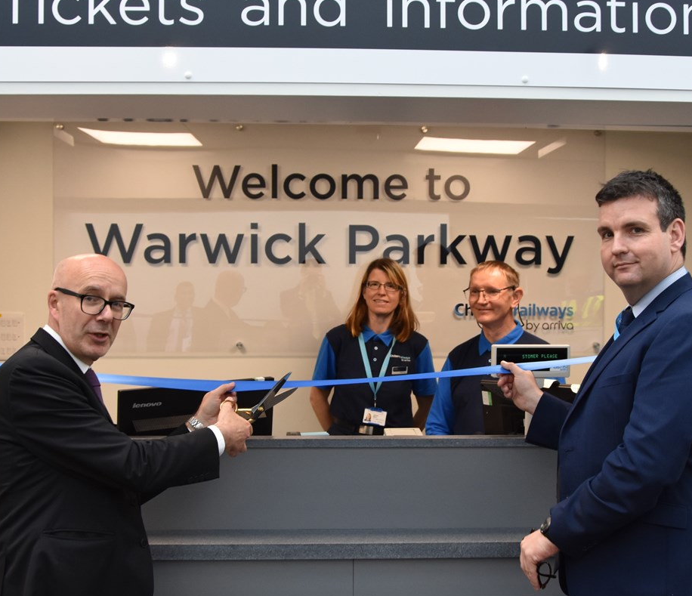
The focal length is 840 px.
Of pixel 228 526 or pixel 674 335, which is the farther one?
pixel 228 526

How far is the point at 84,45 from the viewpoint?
2.63 m

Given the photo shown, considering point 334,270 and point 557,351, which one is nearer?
point 557,351

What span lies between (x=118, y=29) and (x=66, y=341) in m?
1.06

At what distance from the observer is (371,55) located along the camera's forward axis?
266cm

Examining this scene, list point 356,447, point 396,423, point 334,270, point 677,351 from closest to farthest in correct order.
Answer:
point 677,351, point 356,447, point 396,423, point 334,270

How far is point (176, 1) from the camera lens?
8.66 feet

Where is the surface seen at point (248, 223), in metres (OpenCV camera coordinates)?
(-0.61, -0.46, 5.25)

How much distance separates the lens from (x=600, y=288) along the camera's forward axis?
5.44 m

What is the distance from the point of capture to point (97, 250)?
204 inches

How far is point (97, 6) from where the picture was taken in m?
2.62

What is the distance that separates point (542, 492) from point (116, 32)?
6.37ft

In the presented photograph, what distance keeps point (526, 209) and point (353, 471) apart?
125 inches

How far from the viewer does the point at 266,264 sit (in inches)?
207

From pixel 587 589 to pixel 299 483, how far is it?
3.17 feet

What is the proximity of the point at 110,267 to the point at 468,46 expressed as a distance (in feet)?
4.30

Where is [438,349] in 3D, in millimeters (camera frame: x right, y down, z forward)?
(585, 325, 5332)

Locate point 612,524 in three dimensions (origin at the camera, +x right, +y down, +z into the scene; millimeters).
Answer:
(583, 496, 1832)

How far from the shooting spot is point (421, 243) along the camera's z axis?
5.32m

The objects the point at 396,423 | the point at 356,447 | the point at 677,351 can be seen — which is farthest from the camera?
the point at 396,423

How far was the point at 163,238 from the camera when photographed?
17.1 ft

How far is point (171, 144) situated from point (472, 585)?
3555 mm

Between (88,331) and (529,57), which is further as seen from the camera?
(529,57)
